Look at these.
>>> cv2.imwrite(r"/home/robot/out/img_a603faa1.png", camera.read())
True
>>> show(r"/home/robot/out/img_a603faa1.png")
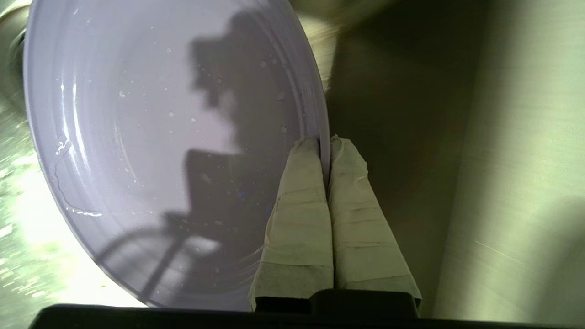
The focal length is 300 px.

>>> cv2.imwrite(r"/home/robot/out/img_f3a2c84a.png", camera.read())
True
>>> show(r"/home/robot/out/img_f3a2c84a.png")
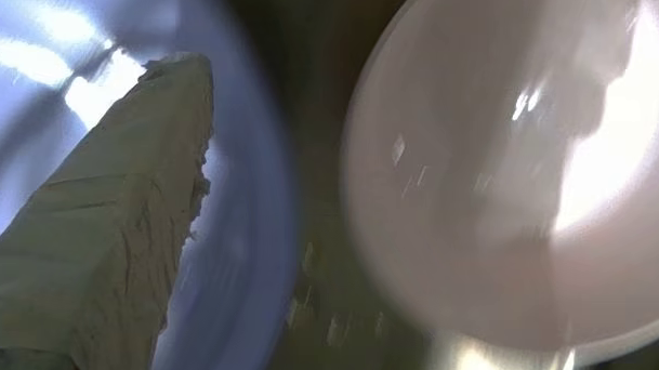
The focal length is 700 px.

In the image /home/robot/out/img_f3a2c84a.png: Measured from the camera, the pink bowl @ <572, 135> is 21 centimetres away.
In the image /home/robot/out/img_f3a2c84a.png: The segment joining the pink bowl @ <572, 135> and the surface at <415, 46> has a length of 6 centimetres.
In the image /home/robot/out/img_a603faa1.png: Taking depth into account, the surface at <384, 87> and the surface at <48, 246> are 32 centimetres apart.
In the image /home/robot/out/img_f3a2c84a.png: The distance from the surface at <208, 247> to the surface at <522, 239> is 10 centimetres.
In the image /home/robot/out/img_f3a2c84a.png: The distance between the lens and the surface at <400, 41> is 20 centimetres.
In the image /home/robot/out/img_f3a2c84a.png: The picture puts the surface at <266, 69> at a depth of 20 centimetres.
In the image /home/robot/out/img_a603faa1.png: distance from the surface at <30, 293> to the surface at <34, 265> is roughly 2 centimetres
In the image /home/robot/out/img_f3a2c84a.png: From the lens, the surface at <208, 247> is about 22 centimetres away.
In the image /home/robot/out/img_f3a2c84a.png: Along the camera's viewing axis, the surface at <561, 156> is 21 centimetres out.
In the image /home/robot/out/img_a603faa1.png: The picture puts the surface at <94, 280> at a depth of 27 centimetres.
